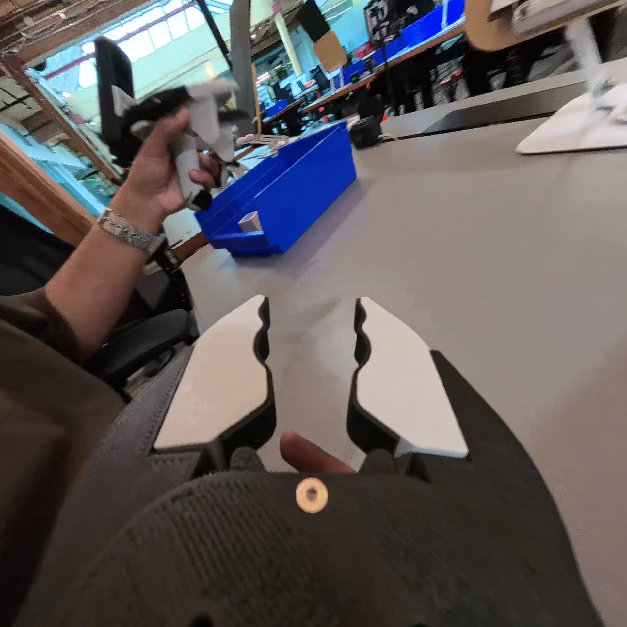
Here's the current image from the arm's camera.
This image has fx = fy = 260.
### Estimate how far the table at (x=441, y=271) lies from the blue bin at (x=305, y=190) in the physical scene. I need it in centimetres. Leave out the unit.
29.2

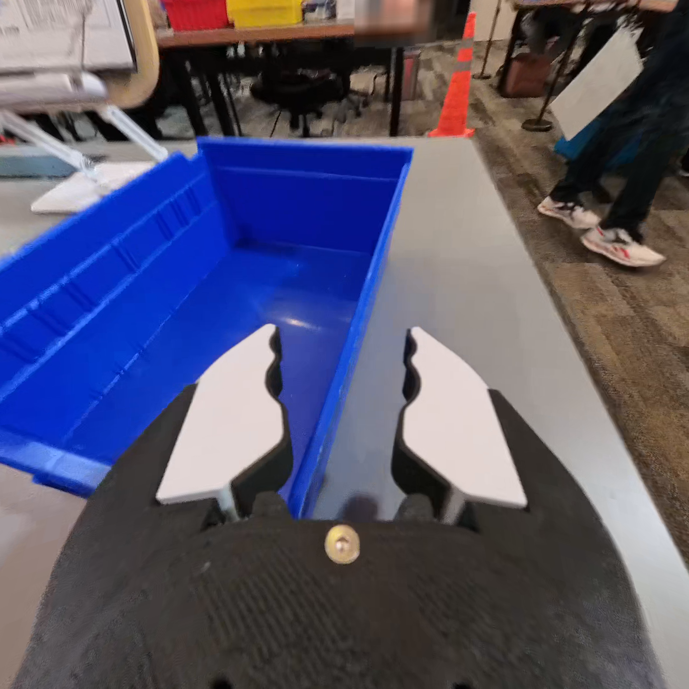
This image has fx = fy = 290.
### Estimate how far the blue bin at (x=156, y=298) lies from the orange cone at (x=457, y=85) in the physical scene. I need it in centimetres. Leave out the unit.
292.3

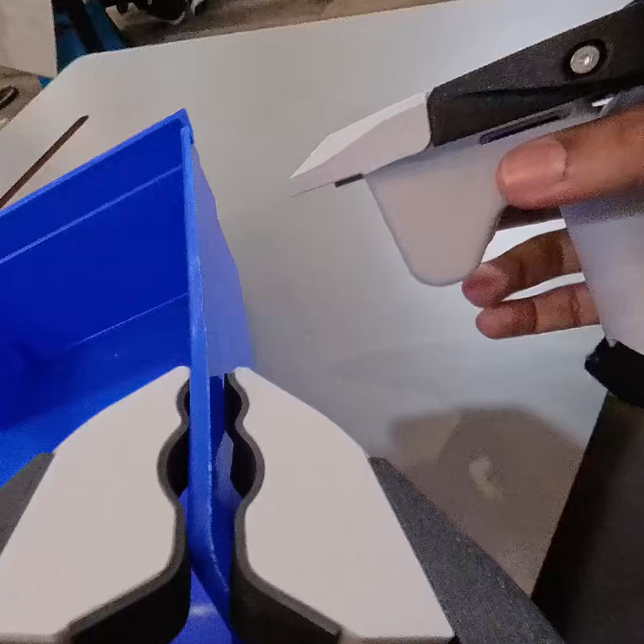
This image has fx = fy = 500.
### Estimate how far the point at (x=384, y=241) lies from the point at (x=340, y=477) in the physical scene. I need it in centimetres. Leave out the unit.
27.5

